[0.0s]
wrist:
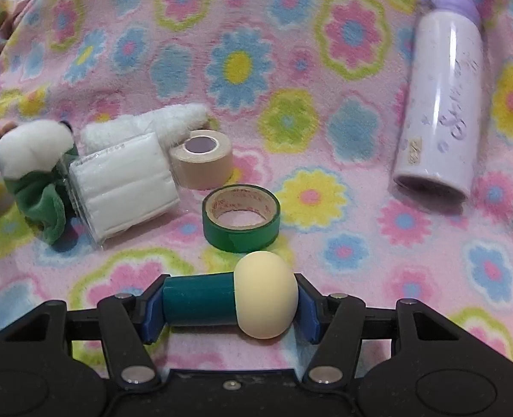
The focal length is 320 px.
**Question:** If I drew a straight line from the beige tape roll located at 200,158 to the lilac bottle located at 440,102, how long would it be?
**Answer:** 179 millimetres

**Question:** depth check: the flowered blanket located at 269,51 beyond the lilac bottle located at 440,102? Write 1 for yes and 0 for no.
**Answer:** 1

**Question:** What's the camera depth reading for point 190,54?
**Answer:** 274 millimetres

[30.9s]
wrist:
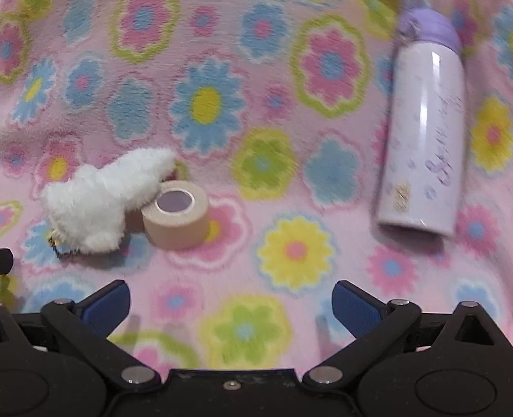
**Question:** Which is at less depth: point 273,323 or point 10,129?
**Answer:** point 273,323

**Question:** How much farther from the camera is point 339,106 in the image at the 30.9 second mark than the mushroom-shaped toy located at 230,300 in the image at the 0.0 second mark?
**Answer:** 125 millimetres

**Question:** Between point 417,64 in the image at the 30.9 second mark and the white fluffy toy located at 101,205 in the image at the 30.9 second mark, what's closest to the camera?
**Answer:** the white fluffy toy located at 101,205 in the image at the 30.9 second mark

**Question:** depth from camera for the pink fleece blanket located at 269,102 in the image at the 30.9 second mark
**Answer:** 244 millimetres

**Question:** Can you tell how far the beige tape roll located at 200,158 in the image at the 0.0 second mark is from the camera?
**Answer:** 225 millimetres

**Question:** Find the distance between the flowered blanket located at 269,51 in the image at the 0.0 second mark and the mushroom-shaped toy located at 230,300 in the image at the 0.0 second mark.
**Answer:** 221 millimetres

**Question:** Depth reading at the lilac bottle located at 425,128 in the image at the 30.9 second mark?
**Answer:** 204 millimetres

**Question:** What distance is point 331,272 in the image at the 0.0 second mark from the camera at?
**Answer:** 173 millimetres

